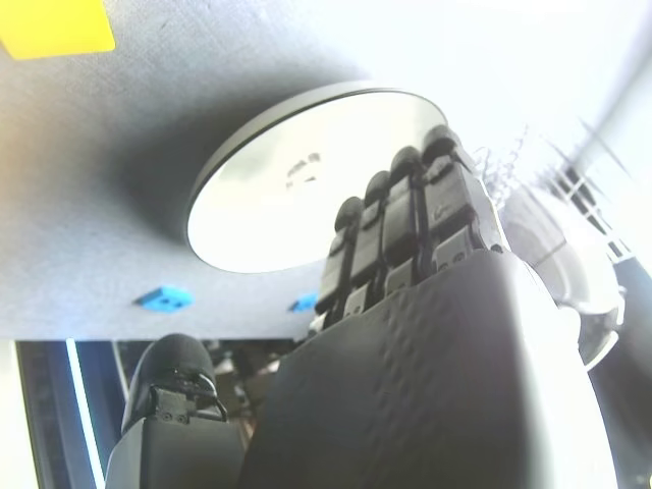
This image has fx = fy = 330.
From this vantage point, how far off is the spot at pixel column 36, row 277?
[A] 20.6 centimetres [B] 10.5 centimetres
Answer: [A] 20.6 centimetres
Please tell me the depth of the spot at pixel column 193, row 125 as seen from the camera.
[A] 7.8 centimetres [B] 16.3 centimetres
Answer: [B] 16.3 centimetres
At what distance from the camera does the spot at pixel column 20, row 98 appear?
[A] 11.9 centimetres [B] 17.6 centimetres
Answer: [A] 11.9 centimetres
